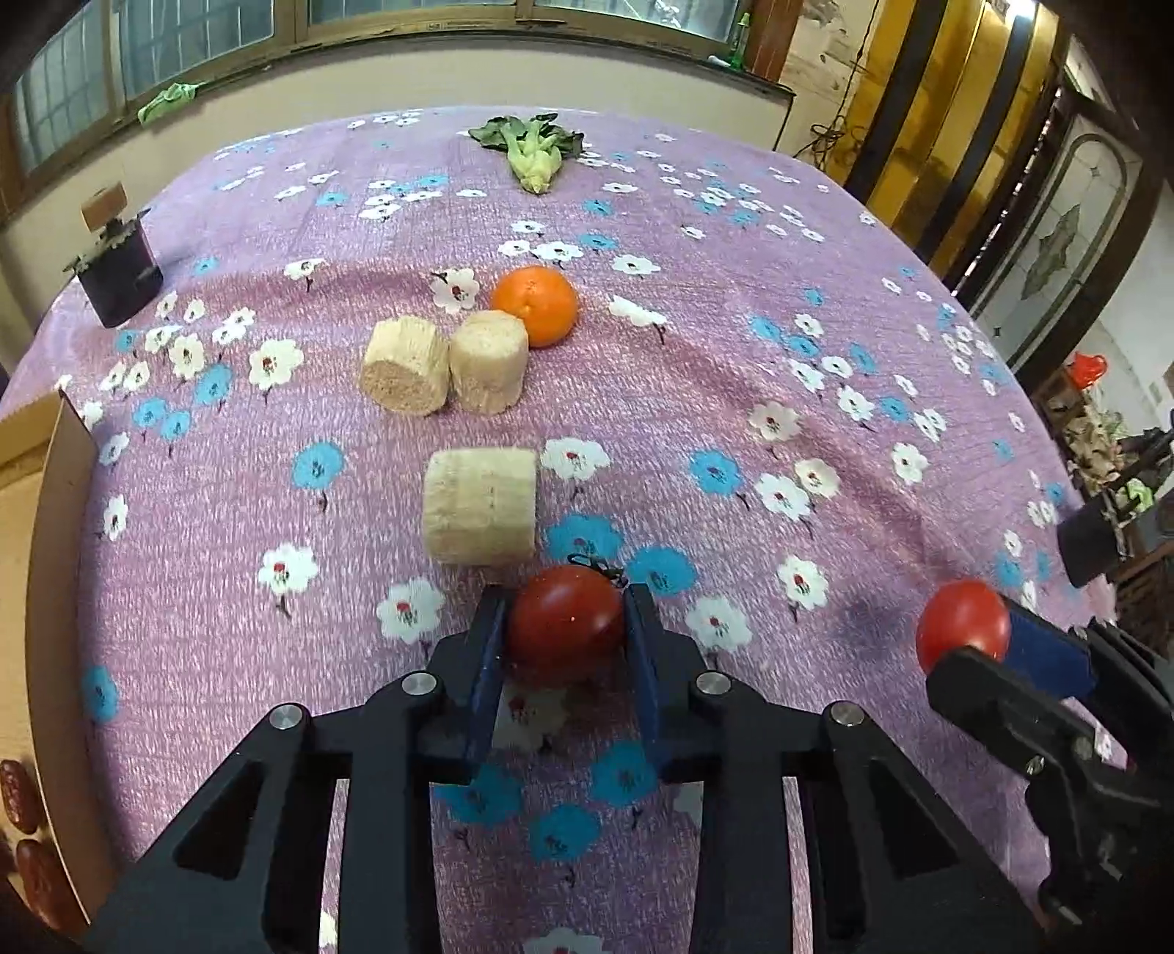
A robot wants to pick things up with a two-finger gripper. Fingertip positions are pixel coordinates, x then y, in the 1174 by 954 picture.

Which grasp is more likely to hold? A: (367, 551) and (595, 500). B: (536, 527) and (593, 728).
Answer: A

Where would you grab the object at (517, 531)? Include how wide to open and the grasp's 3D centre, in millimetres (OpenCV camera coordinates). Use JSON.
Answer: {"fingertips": [[399, 521], [567, 530]], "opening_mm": 50, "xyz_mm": [-24, 13, 131]}

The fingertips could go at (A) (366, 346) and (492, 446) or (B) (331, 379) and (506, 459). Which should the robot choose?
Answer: A

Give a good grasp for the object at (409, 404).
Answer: [[348, 376], [550, 397]]

